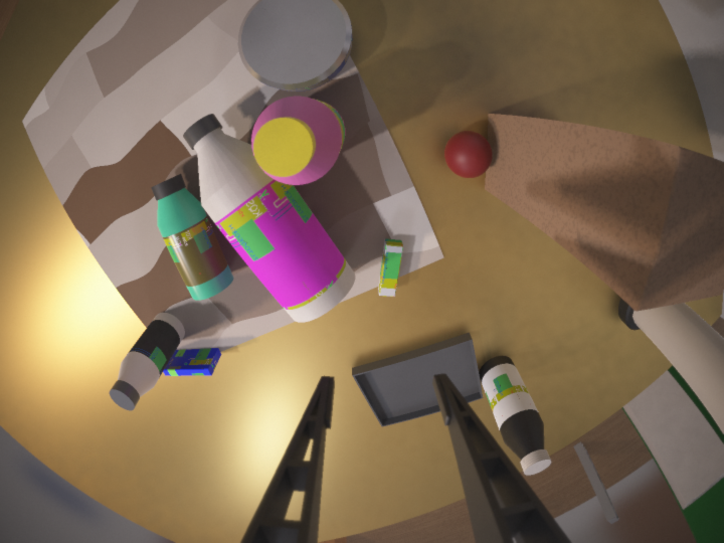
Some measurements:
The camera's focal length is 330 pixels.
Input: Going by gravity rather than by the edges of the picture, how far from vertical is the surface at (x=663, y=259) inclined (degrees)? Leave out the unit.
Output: 90
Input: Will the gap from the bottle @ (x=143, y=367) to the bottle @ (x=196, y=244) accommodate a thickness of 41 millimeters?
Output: yes
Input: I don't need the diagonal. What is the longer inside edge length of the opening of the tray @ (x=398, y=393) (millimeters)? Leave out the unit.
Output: 138
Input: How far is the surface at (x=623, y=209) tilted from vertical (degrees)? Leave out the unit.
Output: 0
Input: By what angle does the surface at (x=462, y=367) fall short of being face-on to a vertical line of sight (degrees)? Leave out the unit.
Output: 0
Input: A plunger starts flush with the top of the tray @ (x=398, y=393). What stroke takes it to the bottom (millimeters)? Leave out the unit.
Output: 11
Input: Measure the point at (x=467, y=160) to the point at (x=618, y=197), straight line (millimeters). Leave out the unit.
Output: 136
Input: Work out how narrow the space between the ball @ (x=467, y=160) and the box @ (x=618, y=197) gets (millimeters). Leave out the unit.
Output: 5
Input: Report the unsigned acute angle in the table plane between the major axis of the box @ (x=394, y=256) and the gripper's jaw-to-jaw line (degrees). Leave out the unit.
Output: 85
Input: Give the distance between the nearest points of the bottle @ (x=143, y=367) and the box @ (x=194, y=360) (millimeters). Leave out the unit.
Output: 13
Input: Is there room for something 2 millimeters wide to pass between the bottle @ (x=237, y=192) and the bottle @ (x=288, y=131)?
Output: yes
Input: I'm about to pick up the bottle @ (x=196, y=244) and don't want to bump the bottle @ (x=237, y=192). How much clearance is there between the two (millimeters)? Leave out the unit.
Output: 15
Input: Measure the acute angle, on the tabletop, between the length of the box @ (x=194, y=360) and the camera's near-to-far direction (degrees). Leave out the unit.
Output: 84
